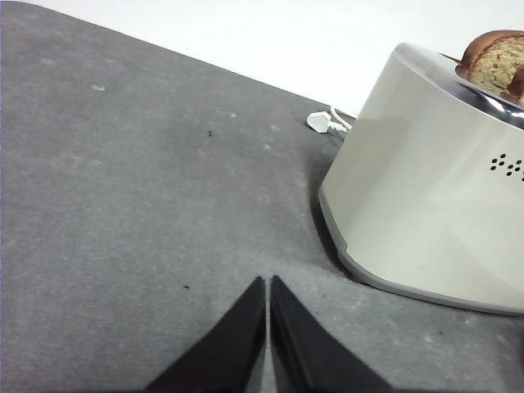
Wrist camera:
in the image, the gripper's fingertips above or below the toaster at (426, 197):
below
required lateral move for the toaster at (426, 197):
right
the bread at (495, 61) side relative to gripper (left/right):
right
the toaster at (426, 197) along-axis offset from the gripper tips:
5.9 inches
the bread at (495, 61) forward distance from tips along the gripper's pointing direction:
9.1 inches
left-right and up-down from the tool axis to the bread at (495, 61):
right 7.5 inches, up 2.7 inches
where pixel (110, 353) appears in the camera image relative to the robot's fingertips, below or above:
below
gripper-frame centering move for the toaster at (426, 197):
right 4.5 inches, down 1.0 inches
